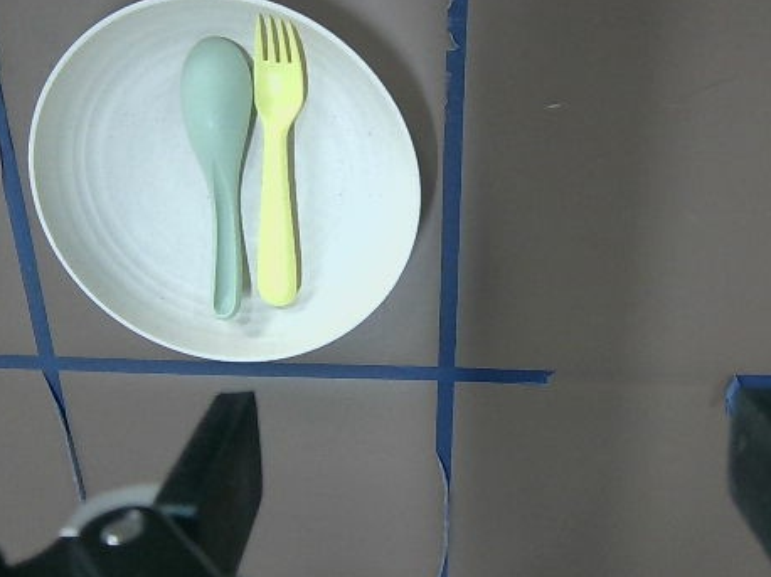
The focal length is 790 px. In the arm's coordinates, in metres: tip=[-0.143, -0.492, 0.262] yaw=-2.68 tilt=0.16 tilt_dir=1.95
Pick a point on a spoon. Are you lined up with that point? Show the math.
Spoon: at (221, 152)
Spot straight below the gripper: (475, 108)
Offset right in the image ≈ -0.127 m
Offset up in the image ≈ -0.016 m
Image right, in the arm's axes = (cos(yaw), sin(yaw)) = (cos(-2.68), sin(-2.68)) = (-0.895, -0.445)
Image up, in the arm's axes = (-sin(yaw), cos(yaw)) = (0.445, -0.895)
Move = offset right · image right + offset up · image up = -0.127 · (-0.895, -0.445) + (-0.016) · (0.445, -0.895) = (0.107, 0.071) m
Goal = tip + move = (-0.143, -0.492) + (0.107, 0.071) = (-0.036, -0.421) m
Distance to move = √(0.107² + 0.071²) = 0.128 m
Lined up (within 0.02 m)? 0.128 ≥ 0.02, so no
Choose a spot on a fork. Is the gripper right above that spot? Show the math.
Fork: at (275, 184)
Spot straight below the gripper: (475, 108)
Offset right in the image ≈ -0.103 m
Offset up in the image ≈ -0.035 m
Image right, in the arm's axes = (cos(yaw), sin(yaw)) = (cos(-2.68), sin(-2.68)) = (-0.895, -0.445)
Image up, in the arm's axes = (-sin(yaw), cos(yaw)) = (0.445, -0.895)
Move = offset right · image right + offset up · image up = -0.103 · (-0.895, -0.445) + (-0.035) · (0.445, -0.895) = (0.077, 0.077) m
Goal = tip + move = (-0.143, -0.492) + (0.077, 0.077) = (-0.066, -0.415) m
Distance to move = √(0.077² + 0.077²) = 0.109 m
Lined up (within 0.02 m)? 0.109 ≥ 0.02, so no
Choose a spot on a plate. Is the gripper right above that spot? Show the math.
Plate: at (120, 184)
Spot straight below the gripper: (475, 108)
Offset right in the image ≈ -0.187 m
Offset up in the image ≈ -0.037 m
Image right, in the arm's axes = (cos(yaw), sin(yaw)) = (cos(-2.68), sin(-2.68)) = (-0.895, -0.445)
Image up, in the arm's axes = (-sin(yaw), cos(yaw)) = (0.445, -0.895)
Move = offset right · image right + offset up · image up = -0.187 · (-0.895, -0.445) + (-0.037) · (0.445, -0.895) = (0.151, 0.116) m
Goal = tip + move = (-0.143, -0.492) + (0.151, 0.116) = (0.008, -0.376) m
Distance to move = √(0.151² + 0.116²) = 0.190 m
Lined up (within 0.02 m)? 0.190 ≥ 0.02, so no
